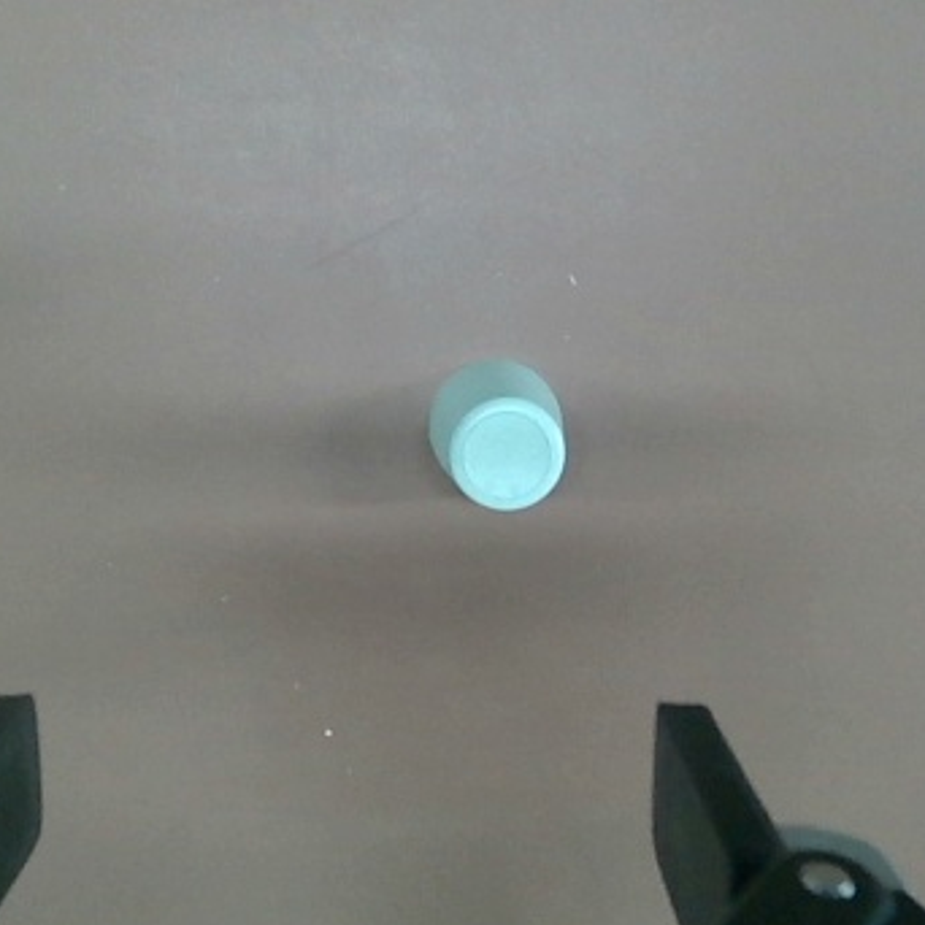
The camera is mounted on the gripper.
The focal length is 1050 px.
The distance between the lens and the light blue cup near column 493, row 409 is 508 millimetres.
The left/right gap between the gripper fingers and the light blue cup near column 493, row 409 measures 47 millimetres right.
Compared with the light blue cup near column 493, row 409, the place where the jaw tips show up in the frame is lower.
